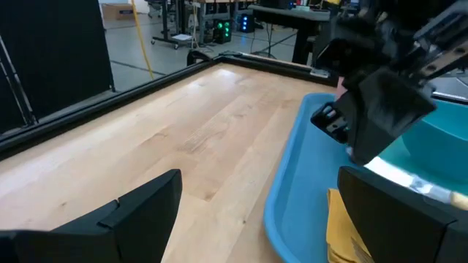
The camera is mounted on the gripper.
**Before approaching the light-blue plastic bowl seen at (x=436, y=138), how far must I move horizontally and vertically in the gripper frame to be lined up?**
right 23.4 cm, down 4.7 cm

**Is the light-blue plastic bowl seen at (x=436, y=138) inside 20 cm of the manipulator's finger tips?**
no

